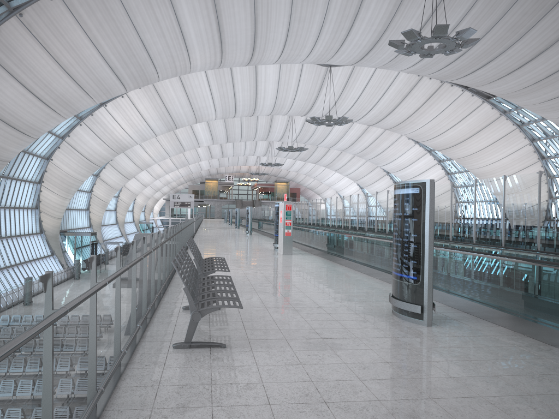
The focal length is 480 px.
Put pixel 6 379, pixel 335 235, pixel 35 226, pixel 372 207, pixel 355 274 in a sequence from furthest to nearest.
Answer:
pixel 35 226 > pixel 372 207 > pixel 335 235 > pixel 355 274 > pixel 6 379

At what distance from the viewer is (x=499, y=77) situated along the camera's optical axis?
32.5 m

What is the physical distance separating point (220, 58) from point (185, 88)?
12.6 metres

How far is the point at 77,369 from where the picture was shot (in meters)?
3.08

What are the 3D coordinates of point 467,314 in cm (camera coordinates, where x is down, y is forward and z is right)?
(152, 701, 271)

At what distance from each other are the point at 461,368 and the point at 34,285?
3.75m

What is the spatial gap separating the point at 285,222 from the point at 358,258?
4.80 m

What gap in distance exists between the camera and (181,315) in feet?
21.4

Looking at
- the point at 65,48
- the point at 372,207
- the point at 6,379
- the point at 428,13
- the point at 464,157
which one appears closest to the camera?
the point at 6,379

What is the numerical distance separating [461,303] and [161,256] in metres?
5.16

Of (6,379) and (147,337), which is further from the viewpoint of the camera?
(147,337)

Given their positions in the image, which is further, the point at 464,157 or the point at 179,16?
the point at 464,157

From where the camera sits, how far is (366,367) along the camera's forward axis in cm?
442

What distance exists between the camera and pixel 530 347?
5.25 m

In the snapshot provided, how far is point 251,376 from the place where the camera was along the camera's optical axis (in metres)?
4.13

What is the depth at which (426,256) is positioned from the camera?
620cm

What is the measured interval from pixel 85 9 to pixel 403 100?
30.9 m

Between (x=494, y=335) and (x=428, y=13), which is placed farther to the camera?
(x=428, y=13)

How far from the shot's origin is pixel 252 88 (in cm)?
4343

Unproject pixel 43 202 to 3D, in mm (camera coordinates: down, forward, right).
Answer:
(-611, 43355, -21096)

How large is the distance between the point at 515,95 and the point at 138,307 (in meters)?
35.8

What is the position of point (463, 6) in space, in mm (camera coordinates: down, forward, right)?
(-11085, 26462, 10071)

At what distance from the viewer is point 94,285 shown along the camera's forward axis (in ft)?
11.1
